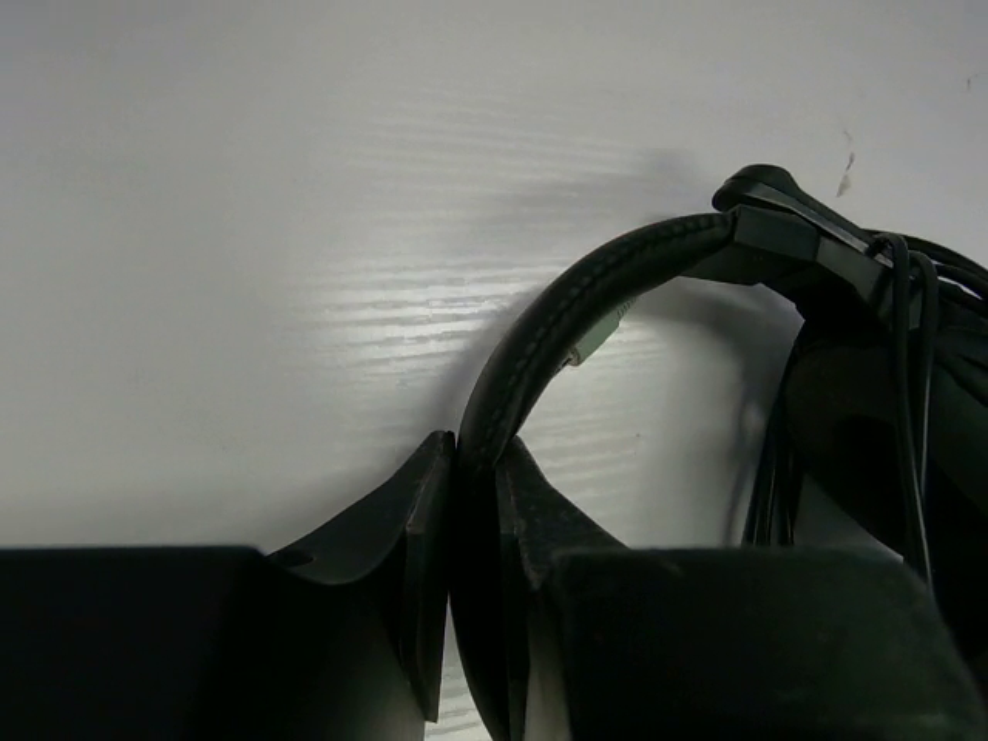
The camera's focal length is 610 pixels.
Where is the headphones left-right relative to the gripper fingers, and how far? Tell me briefly. 105mm right, roughly.
quick check: the earcup left or right of the tool tip
Tell me briefly. Right, as far as I can tell.
How far does the headphones lie from the point of view of this shot? Tell me briefly. I'd estimate 156mm.
